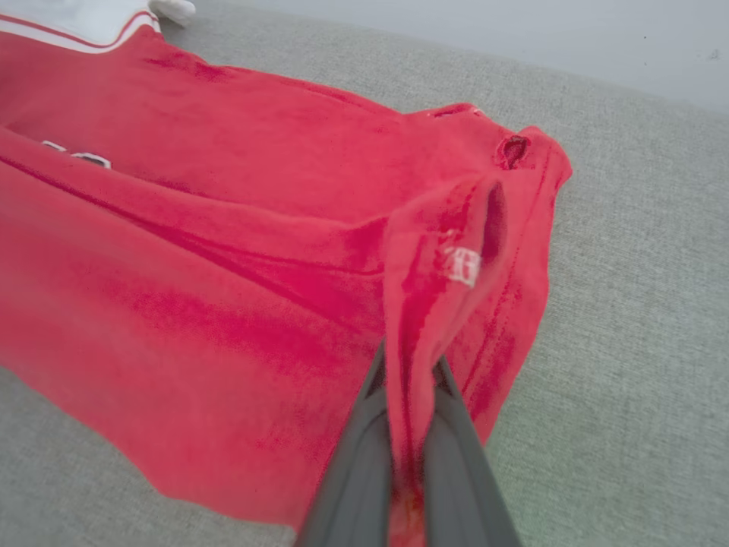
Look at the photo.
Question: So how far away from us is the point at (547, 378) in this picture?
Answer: 0.156 m

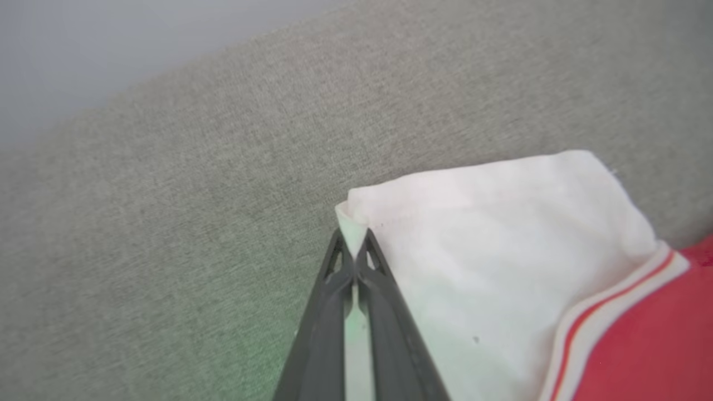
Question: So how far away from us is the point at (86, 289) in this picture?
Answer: 0.121 m

